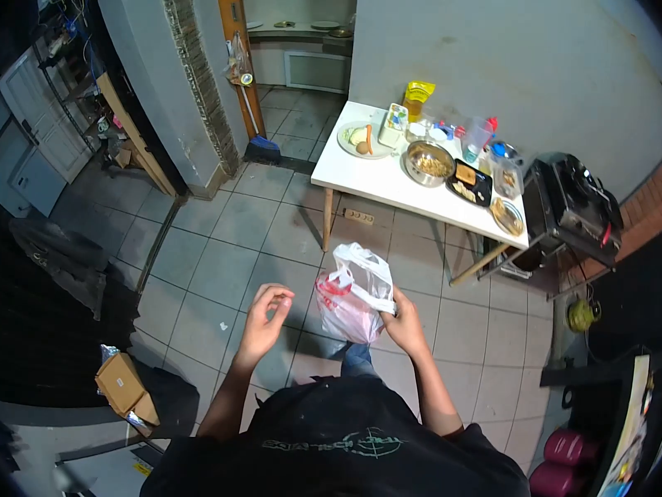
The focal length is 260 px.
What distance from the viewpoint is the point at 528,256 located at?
1.360m

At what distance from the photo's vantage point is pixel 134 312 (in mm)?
1344

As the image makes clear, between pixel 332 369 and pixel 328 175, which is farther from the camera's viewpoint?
pixel 332 369

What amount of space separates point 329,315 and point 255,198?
57.10 inches

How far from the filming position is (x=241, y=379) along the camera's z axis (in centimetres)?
36.4

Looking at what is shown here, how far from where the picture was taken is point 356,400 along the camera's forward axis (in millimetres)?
396

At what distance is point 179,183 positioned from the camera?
1.638 meters

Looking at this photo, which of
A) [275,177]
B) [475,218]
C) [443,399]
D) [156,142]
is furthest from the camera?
[275,177]

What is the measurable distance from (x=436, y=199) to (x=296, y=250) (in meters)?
0.940

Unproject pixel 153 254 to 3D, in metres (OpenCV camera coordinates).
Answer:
(-1.289, 0.044, 1.527)

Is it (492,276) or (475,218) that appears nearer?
(475,218)

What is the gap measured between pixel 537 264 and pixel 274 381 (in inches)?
74.54

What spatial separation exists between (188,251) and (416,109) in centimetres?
164.4

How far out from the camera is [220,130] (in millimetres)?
1431

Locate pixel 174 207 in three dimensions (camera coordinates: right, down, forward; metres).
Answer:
(-1.214, -0.318, 1.699)

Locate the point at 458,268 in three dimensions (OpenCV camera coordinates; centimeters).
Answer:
(87.8, 13.9, 159.5)

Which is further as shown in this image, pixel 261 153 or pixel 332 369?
pixel 261 153

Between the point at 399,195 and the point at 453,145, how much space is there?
50.1 centimetres

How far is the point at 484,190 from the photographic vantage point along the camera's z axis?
954 millimetres

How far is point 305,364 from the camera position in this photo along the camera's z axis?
1325 millimetres

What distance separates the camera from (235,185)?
5.880 ft

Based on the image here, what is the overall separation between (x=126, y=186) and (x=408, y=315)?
7.290 ft

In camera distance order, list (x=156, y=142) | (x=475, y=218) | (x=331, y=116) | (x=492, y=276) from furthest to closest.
(x=331, y=116), (x=492, y=276), (x=156, y=142), (x=475, y=218)
